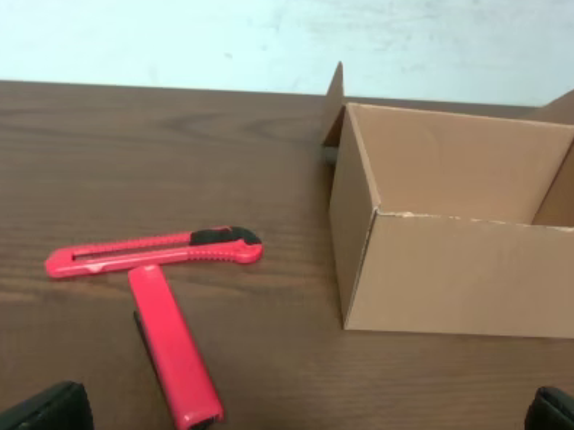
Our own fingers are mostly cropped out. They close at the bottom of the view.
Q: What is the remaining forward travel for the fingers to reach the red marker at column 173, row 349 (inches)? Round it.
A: 5 inches
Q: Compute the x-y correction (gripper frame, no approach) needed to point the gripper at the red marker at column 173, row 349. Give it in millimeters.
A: 67 millimeters to the left and 83 millimeters down
